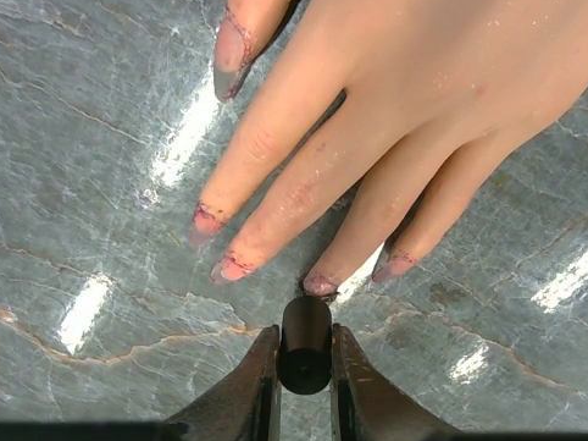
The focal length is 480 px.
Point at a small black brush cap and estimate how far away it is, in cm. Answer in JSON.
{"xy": [304, 338], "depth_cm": 13.2}
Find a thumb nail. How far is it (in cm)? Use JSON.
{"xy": [227, 81], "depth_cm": 14.2}
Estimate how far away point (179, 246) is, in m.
0.178
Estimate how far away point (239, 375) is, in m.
0.106
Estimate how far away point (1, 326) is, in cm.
19.9
